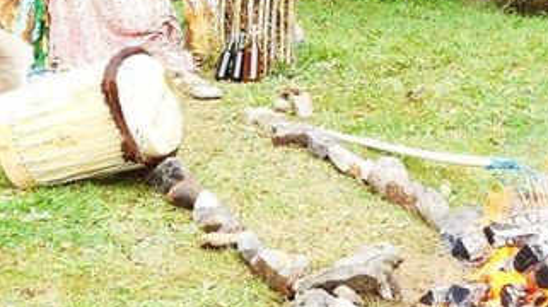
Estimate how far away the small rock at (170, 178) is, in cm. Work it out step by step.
Endpoints: (148, 185), (182, 162)
Physical span ≈ 24.2 cm
Span in the image = √((182 - 148)² + (185 - 162)²) = 41 px
Focal length ≈ 1120 px
Depth = focal length · physical span / span in the image = 1120 · 24.2 / 41 = 661.1 cm
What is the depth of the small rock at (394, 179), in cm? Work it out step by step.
Endpoints: (367, 174), (416, 196)
Physical span ≈ 31.3 cm
Span in the image = √((416 - 367)² + (196 - 174)²) = 54 px
Depth = focal length · physical span / span in the image = 1120 · 31.3 / 54 = 649.2 cm
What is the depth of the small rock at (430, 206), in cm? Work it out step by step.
Endpoints: (415, 198), (447, 229)
Physical span ≈ 24.5 cm
Span in the image = √((447 - 415)² + (229 - 198)²) = 45 px
Depth = focal length · physical span / span in the image = 1120 · 24.5 / 45 = 609.8 cm
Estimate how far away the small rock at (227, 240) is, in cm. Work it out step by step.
Endpoints: (199, 240), (255, 238)
Physical span ≈ 28.0 cm
Span in the image = √((255 - 199)² + (240 - 238)²) = 56 px
Depth = focal length · physical span / span in the image = 1120 · 28.0 / 56 = 560.0 cm
